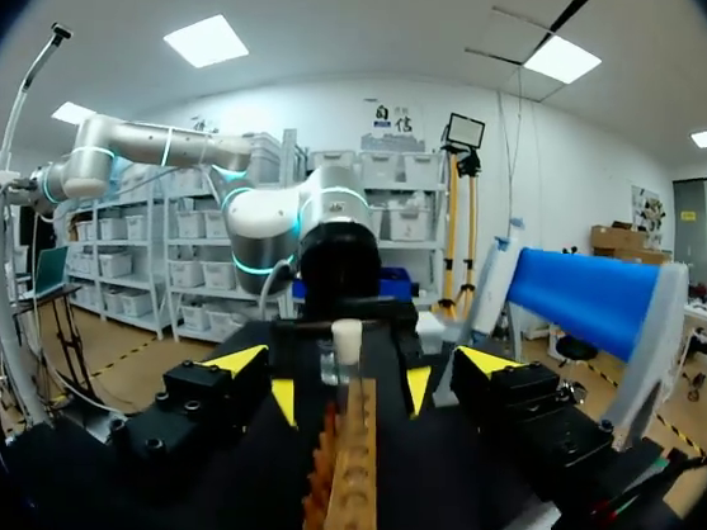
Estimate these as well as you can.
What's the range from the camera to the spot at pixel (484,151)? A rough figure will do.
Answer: about 7 feet
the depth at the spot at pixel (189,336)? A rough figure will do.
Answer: about 7 feet
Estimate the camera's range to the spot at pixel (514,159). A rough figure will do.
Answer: about 7 feet
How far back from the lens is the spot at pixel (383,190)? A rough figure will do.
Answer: about 7 feet
